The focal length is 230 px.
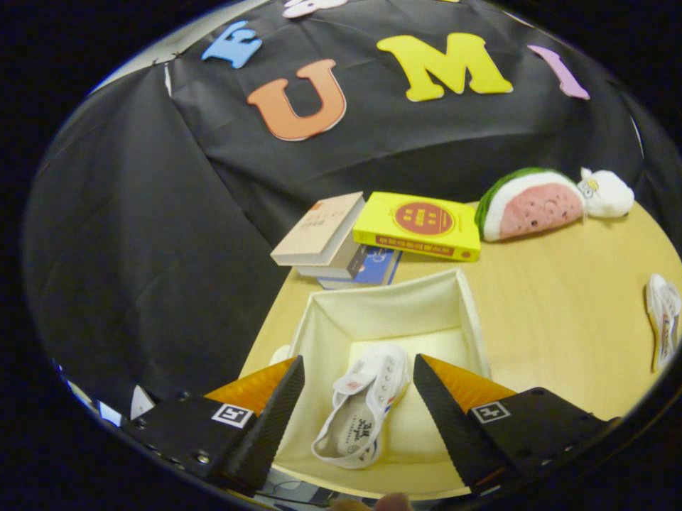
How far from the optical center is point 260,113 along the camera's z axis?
1.965 ft

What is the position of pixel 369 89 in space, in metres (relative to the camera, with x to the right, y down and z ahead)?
(0.064, -0.562, 0.493)

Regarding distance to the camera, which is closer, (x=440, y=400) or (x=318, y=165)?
(x=440, y=400)

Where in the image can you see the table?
(555,311)

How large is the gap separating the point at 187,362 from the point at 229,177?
31.84 inches

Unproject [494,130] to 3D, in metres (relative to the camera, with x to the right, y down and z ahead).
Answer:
(0.443, -0.439, 0.461)

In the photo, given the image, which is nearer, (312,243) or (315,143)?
(312,243)

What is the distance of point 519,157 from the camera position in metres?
0.483

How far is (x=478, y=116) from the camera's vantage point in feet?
1.480

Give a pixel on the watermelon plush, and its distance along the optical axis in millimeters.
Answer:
(530,204), 333 millimeters

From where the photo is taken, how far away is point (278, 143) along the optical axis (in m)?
0.667

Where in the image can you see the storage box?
[391,311]

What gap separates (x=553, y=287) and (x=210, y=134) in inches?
44.79

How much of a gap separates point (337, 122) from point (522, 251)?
645 millimetres

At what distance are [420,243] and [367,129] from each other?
443 millimetres

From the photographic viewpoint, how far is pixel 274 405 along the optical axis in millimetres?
85

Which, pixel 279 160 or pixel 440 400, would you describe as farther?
pixel 279 160

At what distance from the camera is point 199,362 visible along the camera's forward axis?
24.94 inches

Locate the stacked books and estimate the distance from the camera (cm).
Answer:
(371, 235), 46.8 cm

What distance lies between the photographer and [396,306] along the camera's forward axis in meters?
0.269

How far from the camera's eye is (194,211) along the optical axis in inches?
27.17
